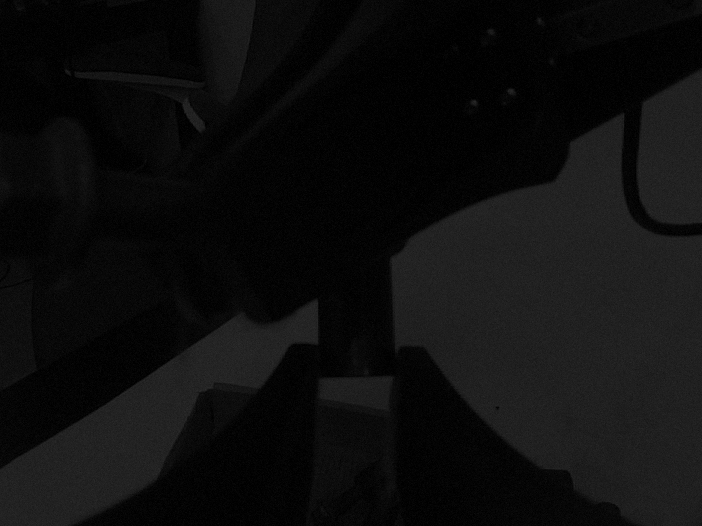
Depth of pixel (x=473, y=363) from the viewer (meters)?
It's about 0.45 m away.

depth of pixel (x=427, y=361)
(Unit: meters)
Approximately 0.11 m.

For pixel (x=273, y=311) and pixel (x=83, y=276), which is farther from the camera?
Pixel (x=83, y=276) lies farther out.

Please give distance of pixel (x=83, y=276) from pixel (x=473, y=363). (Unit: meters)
It's about 0.66 m.

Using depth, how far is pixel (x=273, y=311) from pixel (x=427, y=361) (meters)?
Just about 0.04 m.

